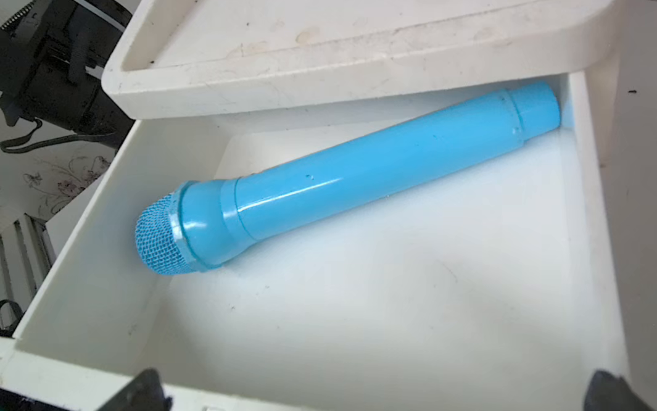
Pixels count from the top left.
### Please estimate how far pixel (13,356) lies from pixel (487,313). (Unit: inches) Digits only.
7.9

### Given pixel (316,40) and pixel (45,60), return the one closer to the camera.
pixel (316,40)

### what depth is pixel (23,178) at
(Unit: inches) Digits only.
27.0

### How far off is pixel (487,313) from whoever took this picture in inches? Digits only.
6.8

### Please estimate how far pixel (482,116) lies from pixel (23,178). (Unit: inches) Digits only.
28.8

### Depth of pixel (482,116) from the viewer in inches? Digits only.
7.5

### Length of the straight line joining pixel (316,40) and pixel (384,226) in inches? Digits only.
3.7

